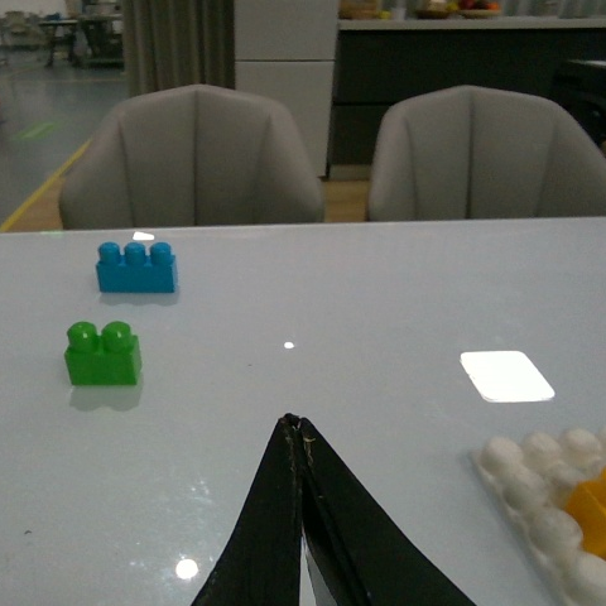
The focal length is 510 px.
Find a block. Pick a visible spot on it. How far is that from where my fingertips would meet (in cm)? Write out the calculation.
Where the fingertips would meet: pixel (278, 416), depth ~ 10.2 cm
Block: pixel (135, 270), depth ~ 62.1 cm
Forward = object depth - fingertip depth = 62.1 - 10.2 = 51.9 cm
Right of the fingertips ~ -13.1 cm
Down from the fingertips ~ -7.0 cm
Straight-line distance = sqrt(forward**2 + right**2 + down**2) = sqrt(51.9**2 + (-13.1)**2 + (-7.0)**2) = 54.0 cm
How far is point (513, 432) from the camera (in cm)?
42.7
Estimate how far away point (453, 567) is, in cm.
32.2
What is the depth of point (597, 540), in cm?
30.3
